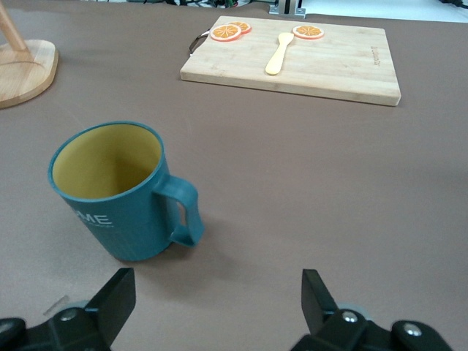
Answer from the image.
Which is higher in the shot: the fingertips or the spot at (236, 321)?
The fingertips are higher in the shot.
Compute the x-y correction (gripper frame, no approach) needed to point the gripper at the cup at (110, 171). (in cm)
The in-plane displacement from the gripper axis to the cup at (110, 171) amounts to 10.6 cm to the left and 6.0 cm up.
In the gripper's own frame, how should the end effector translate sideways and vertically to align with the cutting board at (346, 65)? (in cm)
The in-plane displacement from the gripper axis to the cutting board at (346, 65) amounts to 18.6 cm to the right and 21.6 cm up.
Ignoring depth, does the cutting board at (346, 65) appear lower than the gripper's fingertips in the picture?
No.
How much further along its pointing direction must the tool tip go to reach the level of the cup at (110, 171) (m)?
0.102 m from the fingertips.
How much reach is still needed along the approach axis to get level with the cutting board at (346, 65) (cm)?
The cutting board at (346, 65) is 30.4 cm ahead.
